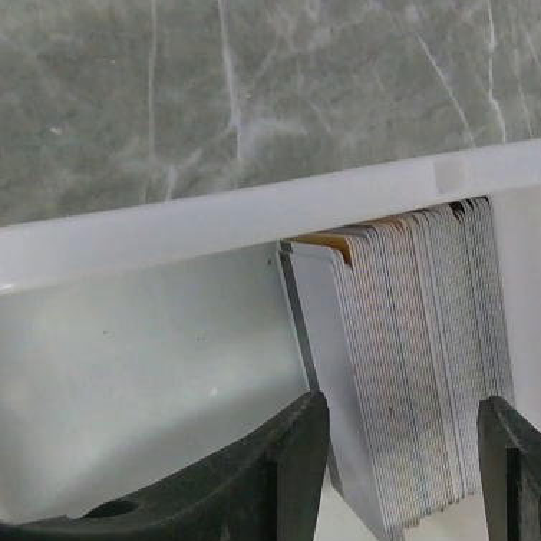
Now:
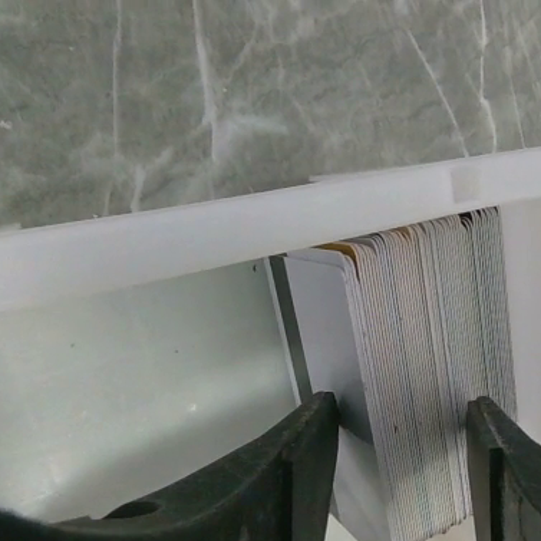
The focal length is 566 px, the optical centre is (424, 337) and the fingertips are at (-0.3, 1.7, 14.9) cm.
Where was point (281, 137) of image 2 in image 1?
[301, 137]
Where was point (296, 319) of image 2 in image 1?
[301, 309]
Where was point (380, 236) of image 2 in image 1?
[373, 227]
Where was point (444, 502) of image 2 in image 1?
[441, 483]
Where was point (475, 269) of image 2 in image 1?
[468, 258]
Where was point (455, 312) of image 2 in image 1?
[449, 299]
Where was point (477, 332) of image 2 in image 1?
[471, 319]
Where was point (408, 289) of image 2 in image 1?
[401, 278]
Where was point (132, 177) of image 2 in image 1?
[165, 176]
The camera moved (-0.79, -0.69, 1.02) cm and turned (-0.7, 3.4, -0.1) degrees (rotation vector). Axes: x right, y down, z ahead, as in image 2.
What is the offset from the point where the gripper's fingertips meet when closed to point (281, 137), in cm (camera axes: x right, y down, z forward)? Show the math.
Match in image 1: (301, 137)
Lens distortion: small
Corrected for the turn = (301, 137) rotated by (0.7, -3.4, 0.1) degrees = (265, 126)
Shift in x = 265 − 281 = -16 px
Pixels from centre = 265 − 424 = -159 px
Depth = (focal length × move right − pixels from centre × move ahead) / shift = (566 × (-0.79) − (-159) × 1.02) / (-16) = (-447.14 − (-162.18)) / (-16) = -284.96 / (-16) = 17.8 cm
Right of the camera = (x − centre x) × depth / focal length = (281 − 424) × 17.8 / 566 = -4.5 cm
Down from the camera = (y − centre y) × depth / focal length = (137 − 337) × 17.8 / 566 = -6.3 cm
Offset = (right, down, depth) − fingertips = (-4.5, -6.3, 17.8) − (-0.3, 1.7, 14.9) = (-4.2, -8.0, 2.9) cm
Between the fingers? no
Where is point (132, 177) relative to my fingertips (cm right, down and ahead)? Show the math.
Match in image 1: (165, 176)
Lens distortion: small
Corrected for the turn = (165, 176) rotated by (0.7, -3.4, 0.1) degrees = (122, 163)
Shift in y = 163 − 177 = -14 px
Pixels from centre = 163 − 337 = -174 px
Depth = (focal length × move down − pixels from centre × move ahead) / shift = (566 × (-0.69) − (-174) × 1.02) / (-14) = (-390.54 − (-177.48)) / (-14) = -213.06 / (-14) = 15.2 cm
Right of the camera = (x − centre x) × depth / focal length = (132 − 424) × 15.2 / 566 = -7.8 cm
Down from the camera = (y − centre y) × depth / focal length = (177 − 337) × 15.2 / 566 = -4.3 cm
Offset = (right, down, depth) − fingertips = (-7.8, -4.3, 15.2) − (-0.3, 1.7, 14.9) = (-7.5, -6.0, 0.3) cm
Between the fingers? no
